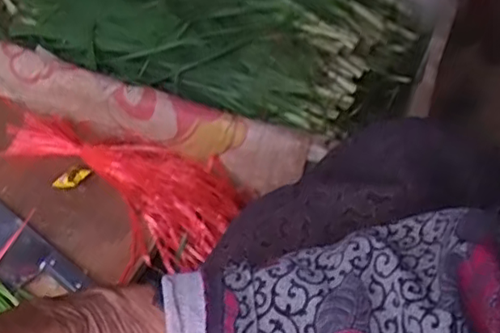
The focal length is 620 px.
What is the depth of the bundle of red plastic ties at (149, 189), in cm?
78.1
